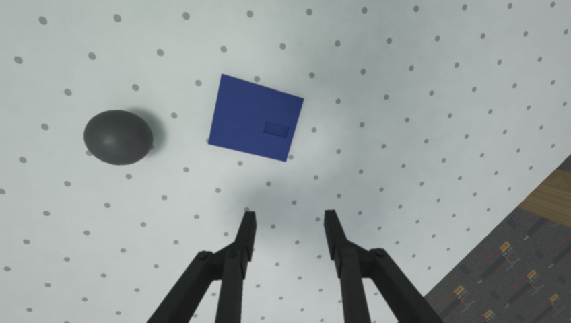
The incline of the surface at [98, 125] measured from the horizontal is 35°.
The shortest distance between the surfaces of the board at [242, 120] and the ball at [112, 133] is 4.2 centimeters.
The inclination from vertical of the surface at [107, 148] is 79°.
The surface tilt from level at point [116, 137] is 24°.
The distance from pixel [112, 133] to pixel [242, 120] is 9.3 centimeters.
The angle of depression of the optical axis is 72°.
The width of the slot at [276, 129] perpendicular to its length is 1.0 centimeters.
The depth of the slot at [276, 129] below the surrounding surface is 0.4 centimeters.
